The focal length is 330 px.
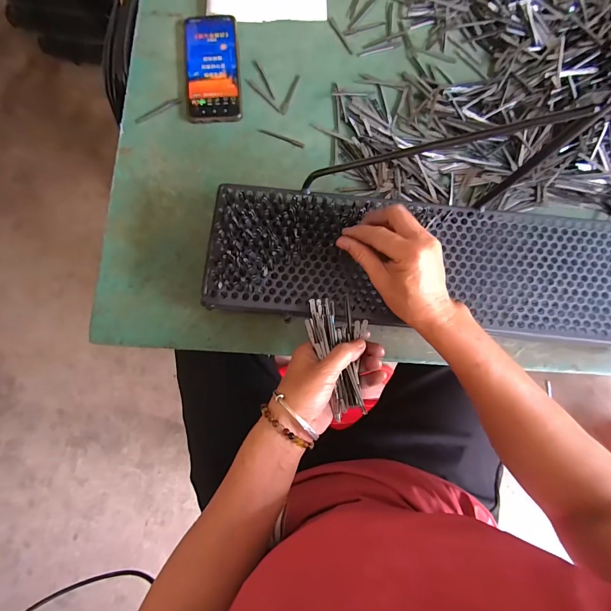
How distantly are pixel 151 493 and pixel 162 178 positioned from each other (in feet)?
3.036

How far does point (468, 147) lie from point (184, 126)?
15.85 inches

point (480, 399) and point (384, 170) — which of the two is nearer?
point (480, 399)

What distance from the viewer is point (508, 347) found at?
43.4 cm

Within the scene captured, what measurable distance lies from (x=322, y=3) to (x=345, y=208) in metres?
0.368

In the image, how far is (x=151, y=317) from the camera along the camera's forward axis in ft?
1.388

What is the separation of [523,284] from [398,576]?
313 millimetres

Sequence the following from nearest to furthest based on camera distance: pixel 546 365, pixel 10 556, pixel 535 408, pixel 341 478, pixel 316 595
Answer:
pixel 316 595 → pixel 535 408 → pixel 341 478 → pixel 546 365 → pixel 10 556

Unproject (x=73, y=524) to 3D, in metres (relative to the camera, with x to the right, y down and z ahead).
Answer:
(-0.674, 0.637, 0.972)

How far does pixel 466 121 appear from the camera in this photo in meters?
0.462

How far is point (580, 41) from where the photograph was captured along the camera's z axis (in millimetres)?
467

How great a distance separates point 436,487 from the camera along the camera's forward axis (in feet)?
1.227

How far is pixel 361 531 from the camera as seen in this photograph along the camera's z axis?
262mm

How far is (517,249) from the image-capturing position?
0.379 meters

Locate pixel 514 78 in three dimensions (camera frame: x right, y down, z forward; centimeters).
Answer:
(30.5, -33.1, 47.6)

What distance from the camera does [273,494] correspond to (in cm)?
29.7

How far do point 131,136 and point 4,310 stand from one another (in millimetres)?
975

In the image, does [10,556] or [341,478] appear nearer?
[341,478]

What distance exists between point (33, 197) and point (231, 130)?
0.845 metres

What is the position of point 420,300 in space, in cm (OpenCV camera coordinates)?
(10.6, -0.5, 30.3)

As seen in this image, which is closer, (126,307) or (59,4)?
(126,307)

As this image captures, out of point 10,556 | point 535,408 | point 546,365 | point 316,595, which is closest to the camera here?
point 316,595

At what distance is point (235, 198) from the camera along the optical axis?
14.58 inches
